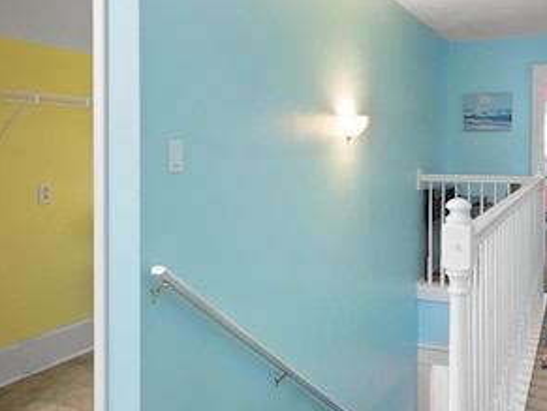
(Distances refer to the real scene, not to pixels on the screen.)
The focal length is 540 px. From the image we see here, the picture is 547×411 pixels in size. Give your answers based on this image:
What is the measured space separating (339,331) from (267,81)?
5.24ft

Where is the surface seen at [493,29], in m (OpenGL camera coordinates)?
(2.12, 1.70, -4.78)

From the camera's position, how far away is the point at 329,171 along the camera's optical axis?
10.2ft

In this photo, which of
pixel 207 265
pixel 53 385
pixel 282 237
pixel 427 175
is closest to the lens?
pixel 207 265

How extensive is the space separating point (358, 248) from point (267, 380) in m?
1.18

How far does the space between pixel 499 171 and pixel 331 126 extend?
2.98m

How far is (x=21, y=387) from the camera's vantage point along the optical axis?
3145mm

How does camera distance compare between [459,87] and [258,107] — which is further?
[459,87]

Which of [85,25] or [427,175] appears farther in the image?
[427,175]

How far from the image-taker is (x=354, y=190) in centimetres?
343

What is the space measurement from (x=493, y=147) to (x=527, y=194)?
281 cm

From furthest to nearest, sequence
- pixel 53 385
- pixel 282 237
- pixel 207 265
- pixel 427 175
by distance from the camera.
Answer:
1. pixel 427 175
2. pixel 53 385
3. pixel 282 237
4. pixel 207 265

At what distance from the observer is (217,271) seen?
221cm

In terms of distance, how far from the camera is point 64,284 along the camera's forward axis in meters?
3.54

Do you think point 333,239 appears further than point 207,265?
Yes

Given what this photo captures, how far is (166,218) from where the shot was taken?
1932 millimetres

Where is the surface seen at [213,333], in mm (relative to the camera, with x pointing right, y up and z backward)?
(-211, -476, -2209)

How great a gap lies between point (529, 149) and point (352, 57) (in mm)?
2786

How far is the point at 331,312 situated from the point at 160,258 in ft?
4.96

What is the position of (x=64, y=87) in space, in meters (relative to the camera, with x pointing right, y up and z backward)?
(-1.22, 0.73, -3.41)

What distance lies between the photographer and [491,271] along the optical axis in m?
1.76

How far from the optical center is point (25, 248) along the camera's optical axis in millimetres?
3302

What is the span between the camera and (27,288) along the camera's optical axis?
333 cm
